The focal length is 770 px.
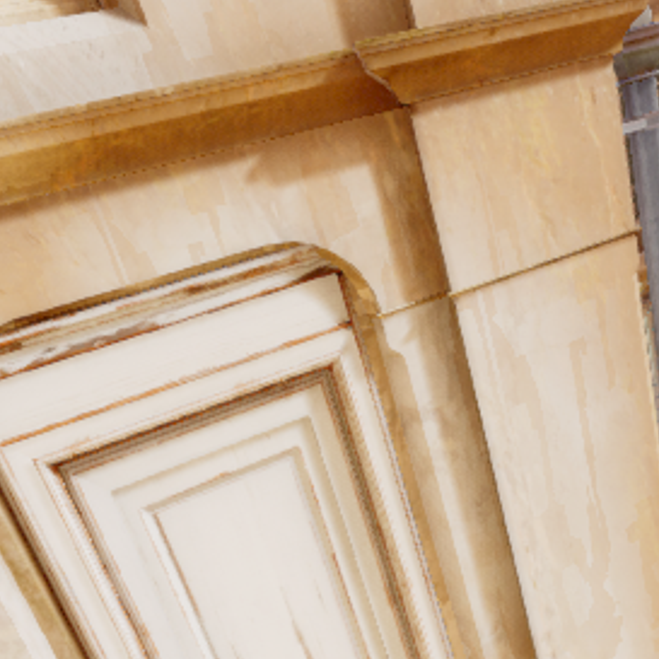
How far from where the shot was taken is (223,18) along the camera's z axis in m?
3.19

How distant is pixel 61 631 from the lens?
2973 millimetres

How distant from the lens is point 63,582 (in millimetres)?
2947

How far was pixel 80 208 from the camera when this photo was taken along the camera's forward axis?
2.87m

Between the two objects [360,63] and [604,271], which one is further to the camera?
[604,271]

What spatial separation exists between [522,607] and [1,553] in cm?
234

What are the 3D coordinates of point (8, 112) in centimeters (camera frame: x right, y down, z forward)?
(-104, -67, 296)

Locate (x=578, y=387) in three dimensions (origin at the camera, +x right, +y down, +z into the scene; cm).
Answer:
(117, 28, 352)

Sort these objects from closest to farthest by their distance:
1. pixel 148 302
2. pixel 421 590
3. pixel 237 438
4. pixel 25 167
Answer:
pixel 25 167 < pixel 148 302 < pixel 237 438 < pixel 421 590

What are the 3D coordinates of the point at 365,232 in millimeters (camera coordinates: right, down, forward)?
(164, -347, 3222)

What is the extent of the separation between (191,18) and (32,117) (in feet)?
2.58

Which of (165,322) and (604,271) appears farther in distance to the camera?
(604,271)

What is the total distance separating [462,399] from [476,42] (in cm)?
138

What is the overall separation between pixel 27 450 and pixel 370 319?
4.66 feet

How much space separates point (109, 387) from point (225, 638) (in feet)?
4.05

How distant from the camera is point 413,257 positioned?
3.30 meters

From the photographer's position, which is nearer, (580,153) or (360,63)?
(360,63)

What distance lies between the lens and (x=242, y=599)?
3346 mm

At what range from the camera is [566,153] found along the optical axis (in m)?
3.41

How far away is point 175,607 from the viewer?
10.6ft

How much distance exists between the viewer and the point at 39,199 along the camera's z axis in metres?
2.83

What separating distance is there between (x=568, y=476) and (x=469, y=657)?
3.43ft

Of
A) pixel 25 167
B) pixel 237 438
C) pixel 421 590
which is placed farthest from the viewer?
pixel 421 590
